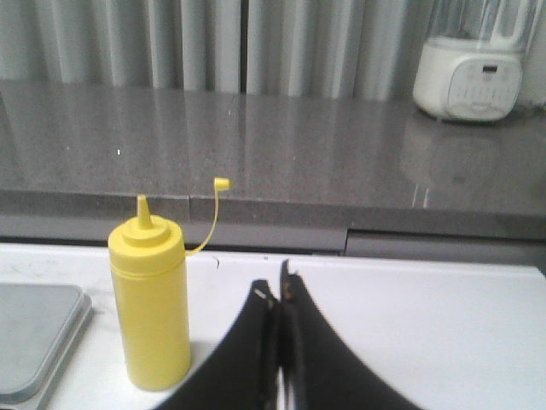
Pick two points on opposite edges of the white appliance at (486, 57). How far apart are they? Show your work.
Physical span ~ 21.0 cm
Edges: (425, 42), (521, 67)
Apparent span = sqrt((521 - 425)**2 + (67 - 42)**2) = 99 px
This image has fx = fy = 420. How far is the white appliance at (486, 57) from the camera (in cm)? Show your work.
Depth = focal length * physical span / apparent span = 420 * 21.0 / 99 = 89.1 cm
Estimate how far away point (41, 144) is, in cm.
72.2
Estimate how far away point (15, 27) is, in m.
1.099
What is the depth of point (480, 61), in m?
0.875
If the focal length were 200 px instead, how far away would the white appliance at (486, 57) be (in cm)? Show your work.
Depth = focal length * physical span / apparent span = 200 * 21.0 / 99 = 42.4 cm
